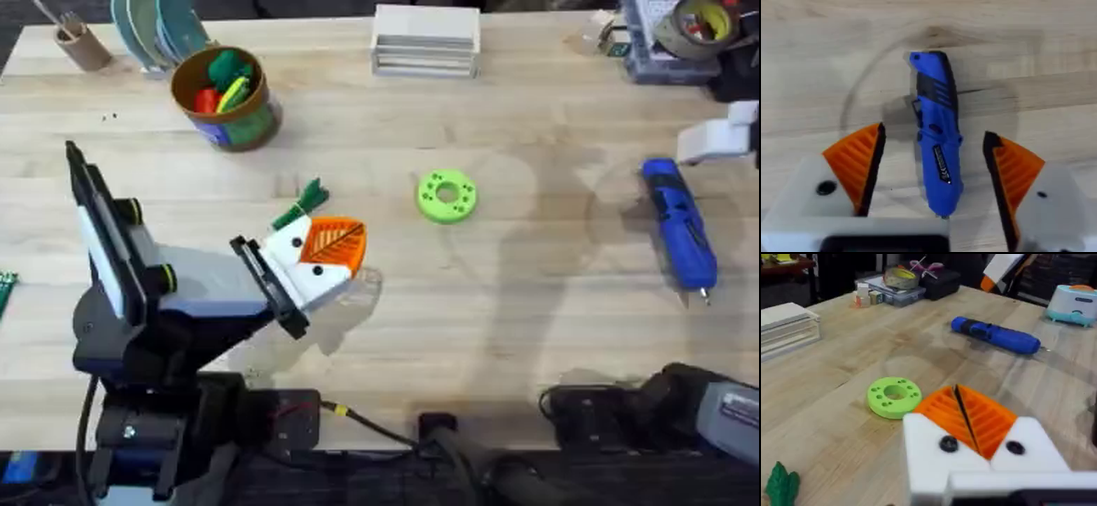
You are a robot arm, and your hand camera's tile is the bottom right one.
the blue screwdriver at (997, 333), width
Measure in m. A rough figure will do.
0.05 m.

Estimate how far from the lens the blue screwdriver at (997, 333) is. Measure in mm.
580 mm.

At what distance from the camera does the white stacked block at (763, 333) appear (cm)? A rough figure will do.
49 cm.

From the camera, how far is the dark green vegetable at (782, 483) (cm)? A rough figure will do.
27 cm.

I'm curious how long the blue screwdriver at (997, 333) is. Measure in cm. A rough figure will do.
20 cm.

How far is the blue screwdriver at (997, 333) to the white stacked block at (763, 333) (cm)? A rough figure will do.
49 cm.

